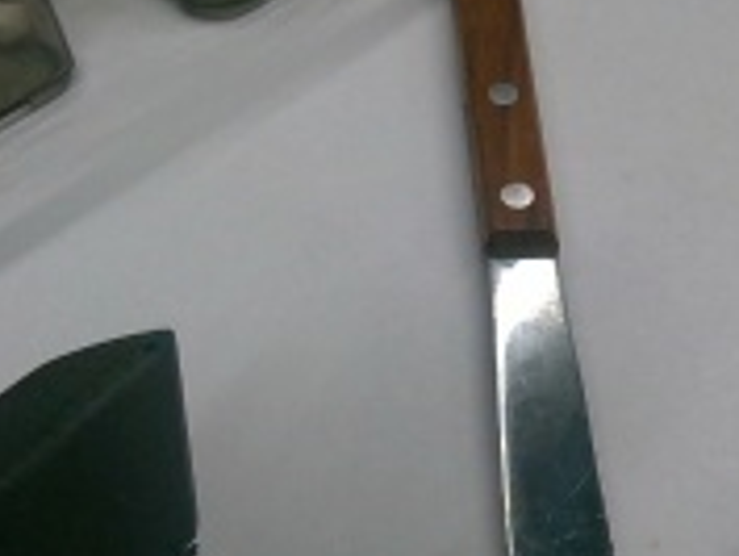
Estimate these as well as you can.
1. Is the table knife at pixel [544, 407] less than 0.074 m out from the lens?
No
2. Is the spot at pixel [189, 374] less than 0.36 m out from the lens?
Yes
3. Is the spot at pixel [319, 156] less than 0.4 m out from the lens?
Yes
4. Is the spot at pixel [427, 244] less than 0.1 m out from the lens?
No
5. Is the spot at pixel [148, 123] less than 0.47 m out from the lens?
Yes
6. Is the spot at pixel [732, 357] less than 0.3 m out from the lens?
Yes
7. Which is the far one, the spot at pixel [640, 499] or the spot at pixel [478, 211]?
The spot at pixel [478, 211]
